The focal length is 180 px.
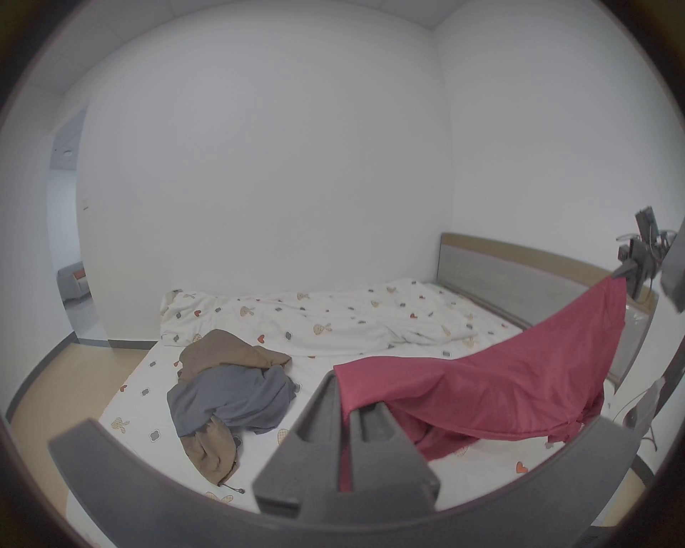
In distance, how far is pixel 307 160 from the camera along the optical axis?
3.290ft

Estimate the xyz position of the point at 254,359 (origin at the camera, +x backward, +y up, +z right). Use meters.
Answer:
(-0.510, -0.261, -0.271)

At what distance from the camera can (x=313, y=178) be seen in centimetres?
104.4

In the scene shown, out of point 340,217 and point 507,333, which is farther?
point 340,217

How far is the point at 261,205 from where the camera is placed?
1008mm

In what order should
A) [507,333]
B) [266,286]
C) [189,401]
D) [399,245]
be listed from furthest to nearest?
1. [399,245]
2. [266,286]
3. [507,333]
4. [189,401]

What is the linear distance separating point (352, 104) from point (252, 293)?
142.2cm

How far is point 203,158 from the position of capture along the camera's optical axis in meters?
0.821

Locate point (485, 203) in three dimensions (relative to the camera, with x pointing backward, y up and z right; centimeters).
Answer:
(-107.4, 51.4, 103.6)

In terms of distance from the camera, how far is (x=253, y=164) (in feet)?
3.029

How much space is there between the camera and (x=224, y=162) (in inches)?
34.12

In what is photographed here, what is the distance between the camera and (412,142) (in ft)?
3.715

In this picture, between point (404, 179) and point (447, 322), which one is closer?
point (447, 322)

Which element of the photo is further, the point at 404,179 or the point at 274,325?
the point at 404,179

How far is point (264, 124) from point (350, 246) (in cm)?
95.2

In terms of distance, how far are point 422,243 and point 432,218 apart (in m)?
0.216

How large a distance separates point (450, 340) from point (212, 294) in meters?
1.382

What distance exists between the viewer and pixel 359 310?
100.1 cm

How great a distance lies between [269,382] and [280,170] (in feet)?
3.534

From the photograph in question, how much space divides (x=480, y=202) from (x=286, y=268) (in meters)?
1.462

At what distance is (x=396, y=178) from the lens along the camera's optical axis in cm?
118.2

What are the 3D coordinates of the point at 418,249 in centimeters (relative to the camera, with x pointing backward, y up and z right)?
(-137.9, 20.3, 59.6)

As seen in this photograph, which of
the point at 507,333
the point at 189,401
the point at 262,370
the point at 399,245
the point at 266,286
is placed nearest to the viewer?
the point at 189,401
